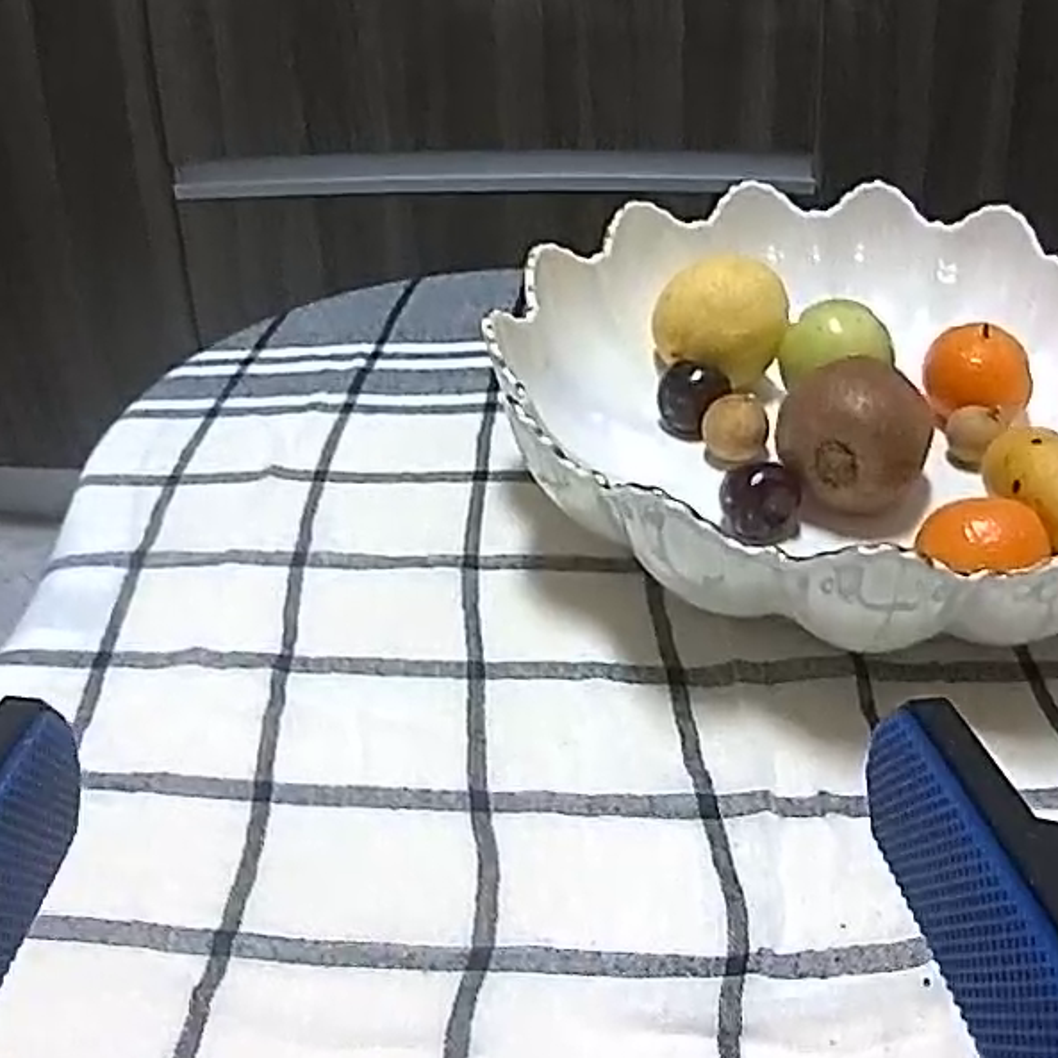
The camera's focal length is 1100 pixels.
1. If a hook dragged the lemon at (718, 314) horizontally until it reached the nearer side edge of the picture, would it move right or left?
right
2. Would the brown kiwi at (857, 427) mostly fit inside a crop of the image's right half?
yes
